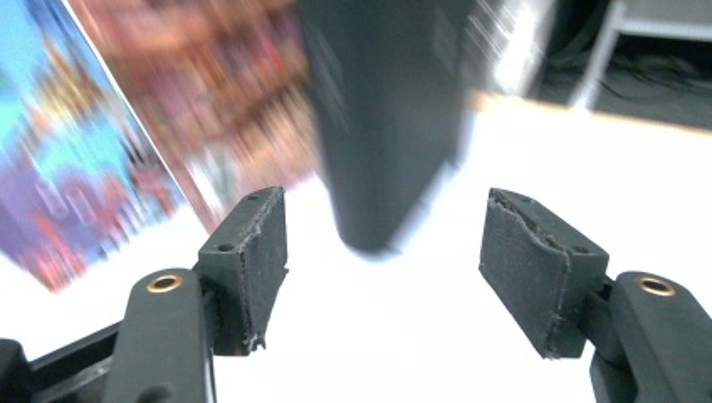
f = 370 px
Which one is closer up, the black book @ (x=387, y=108) or the spot at pixel (x=19, y=237)? Answer in a sentence.
Answer: Between the spot at pixel (x=19, y=237) and the black book @ (x=387, y=108), the nearer to the camera turns out to be the black book @ (x=387, y=108).
the depth at the spot at pixel (x=52, y=321)? Give it in inches. Answer in a sentence.
Answer: In camera coordinates, the spot at pixel (x=52, y=321) has a depth of 8.9 inches.
From the camera's point of view, is the spot at pixel (x=272, y=368) more than 16 inches away? Return a boolean.
Answer: false
